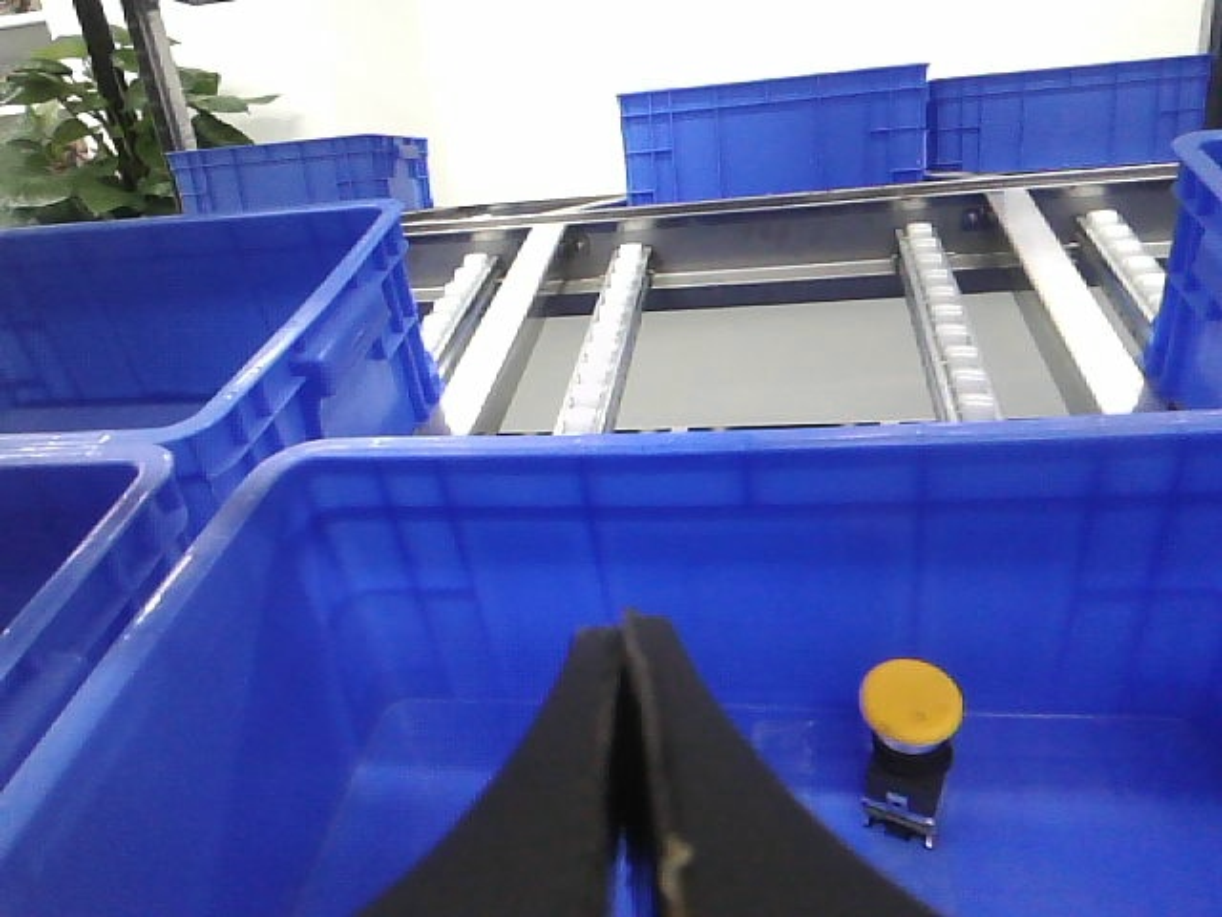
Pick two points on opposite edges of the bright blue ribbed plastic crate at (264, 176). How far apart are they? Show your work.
Actual size ≈ 48.5 cm
Opposite edges: (177, 176), (427, 171)
Apparent size = √((427 − 177)² + (176 − 171)²) = 250 px
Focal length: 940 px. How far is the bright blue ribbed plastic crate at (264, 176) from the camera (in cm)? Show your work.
Depth = focal length × actual size / apparent size = 940 × 48.5 / 250 = 182.4 cm
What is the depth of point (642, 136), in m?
1.375
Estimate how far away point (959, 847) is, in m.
0.402
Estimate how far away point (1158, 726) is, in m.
0.434
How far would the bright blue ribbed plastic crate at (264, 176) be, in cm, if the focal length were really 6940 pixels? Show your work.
Depth = focal length × actual size / apparent size = 6940 × 48.5 / 250 = 1346.4 cm
